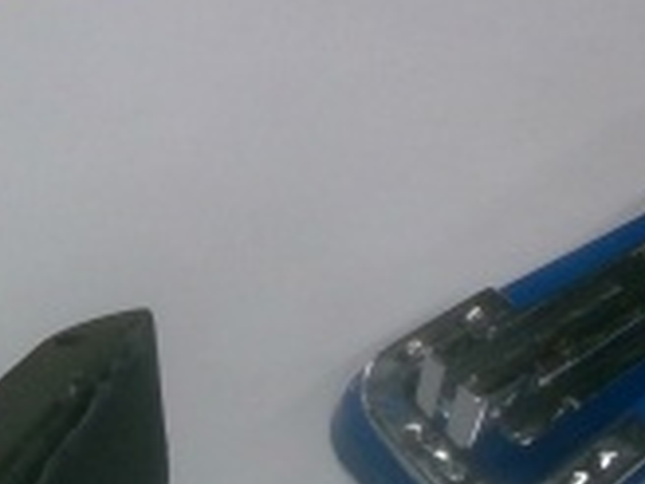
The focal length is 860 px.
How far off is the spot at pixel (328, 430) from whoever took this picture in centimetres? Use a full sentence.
The camera is separated from the spot at pixel (328, 430) by 18.5 centimeters.

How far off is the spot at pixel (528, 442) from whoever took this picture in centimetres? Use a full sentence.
The camera is separated from the spot at pixel (528, 442) by 15.8 centimeters.

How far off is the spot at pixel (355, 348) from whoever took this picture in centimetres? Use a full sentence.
The camera is separated from the spot at pixel (355, 348) by 20.2 centimeters.

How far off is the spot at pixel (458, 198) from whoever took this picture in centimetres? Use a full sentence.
The camera is separated from the spot at pixel (458, 198) by 24.2 centimeters.

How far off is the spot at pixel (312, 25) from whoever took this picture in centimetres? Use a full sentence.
The camera is separated from the spot at pixel (312, 25) by 30.2 centimeters.

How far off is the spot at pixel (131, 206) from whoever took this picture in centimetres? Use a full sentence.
The camera is separated from the spot at pixel (131, 206) by 23.3 centimeters.

